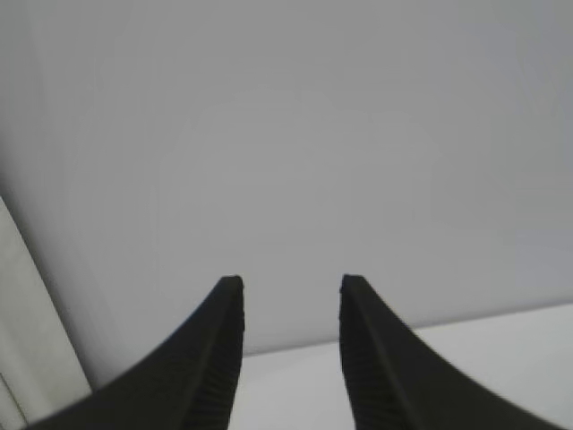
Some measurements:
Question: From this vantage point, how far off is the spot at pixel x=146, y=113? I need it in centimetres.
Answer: 48.5 cm or so.

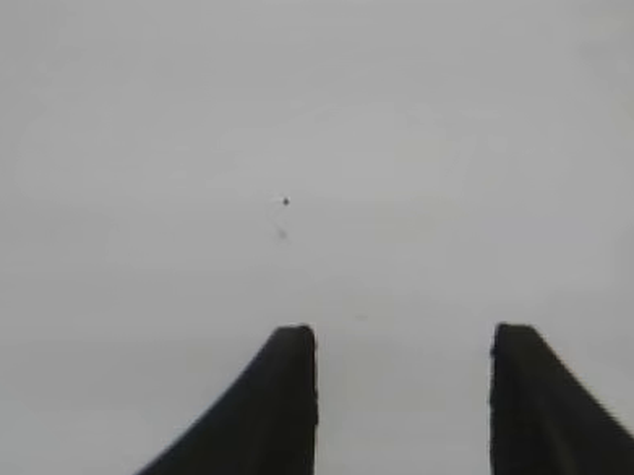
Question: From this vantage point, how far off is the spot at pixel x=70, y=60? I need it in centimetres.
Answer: 51.5 cm or so.

